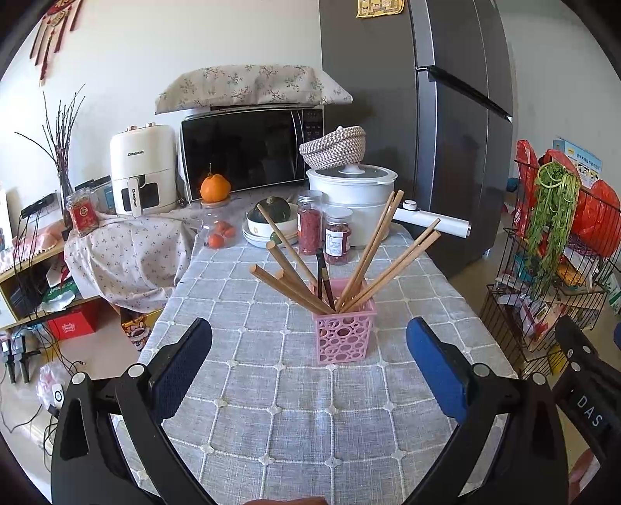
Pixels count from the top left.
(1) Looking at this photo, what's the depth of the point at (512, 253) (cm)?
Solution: roughly 47.7 cm
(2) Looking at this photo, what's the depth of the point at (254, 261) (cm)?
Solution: roughly 56.7 cm
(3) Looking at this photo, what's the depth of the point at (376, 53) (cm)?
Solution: roughly 59.4 cm
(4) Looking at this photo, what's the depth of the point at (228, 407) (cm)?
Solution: roughly 25.0 cm
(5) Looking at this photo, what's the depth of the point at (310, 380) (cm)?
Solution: roughly 29.4 cm
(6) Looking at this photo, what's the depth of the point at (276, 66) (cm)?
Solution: roughly 55.0 cm
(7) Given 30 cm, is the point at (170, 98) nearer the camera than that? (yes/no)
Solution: no
